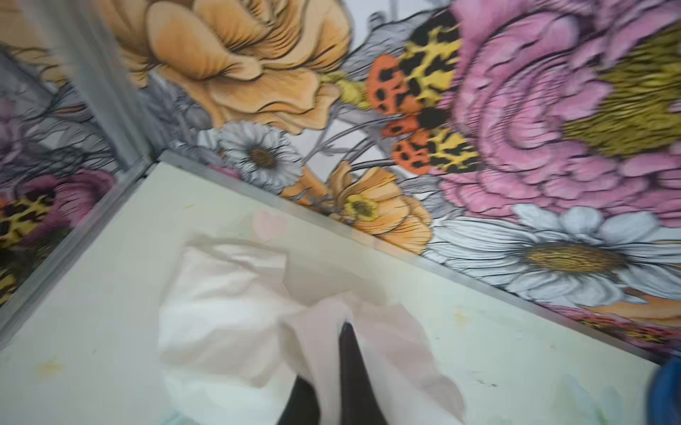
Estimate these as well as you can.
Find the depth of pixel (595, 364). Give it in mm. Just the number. 412
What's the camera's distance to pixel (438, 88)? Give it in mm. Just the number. 209
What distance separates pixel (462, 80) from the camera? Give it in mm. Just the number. 199
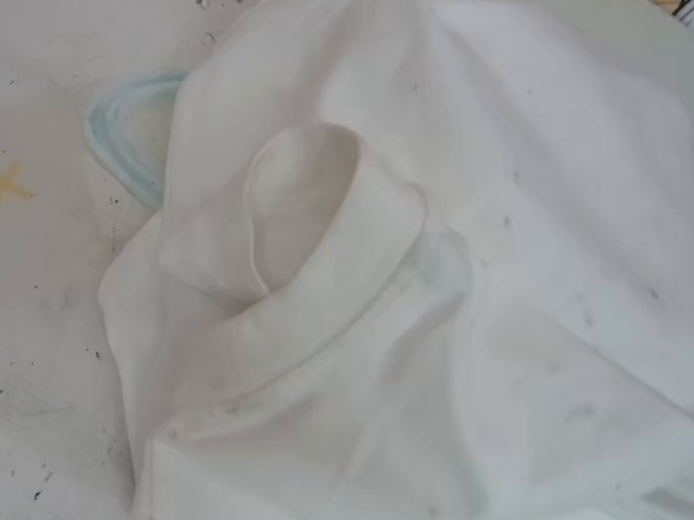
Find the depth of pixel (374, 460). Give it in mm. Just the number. 186
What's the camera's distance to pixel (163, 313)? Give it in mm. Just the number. 214
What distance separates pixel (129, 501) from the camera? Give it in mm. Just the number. 192
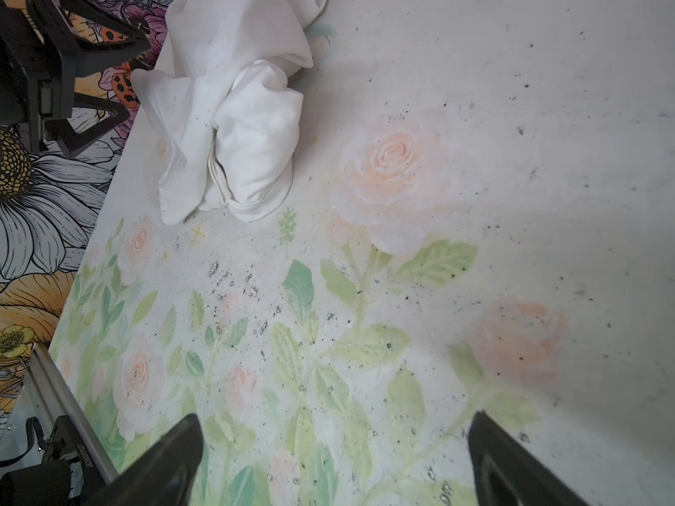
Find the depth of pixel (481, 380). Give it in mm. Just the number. 165
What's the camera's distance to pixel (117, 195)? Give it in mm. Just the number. 497
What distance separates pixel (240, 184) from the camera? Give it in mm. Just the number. 254
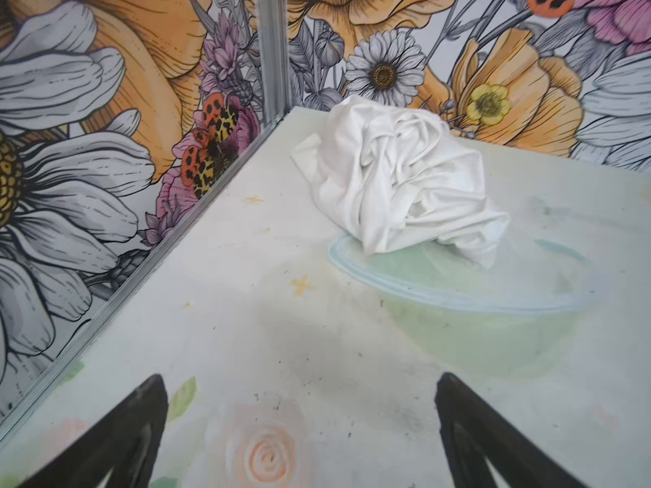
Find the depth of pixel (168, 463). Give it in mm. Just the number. 187
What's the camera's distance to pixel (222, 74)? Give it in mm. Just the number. 381
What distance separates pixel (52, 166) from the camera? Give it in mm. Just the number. 212
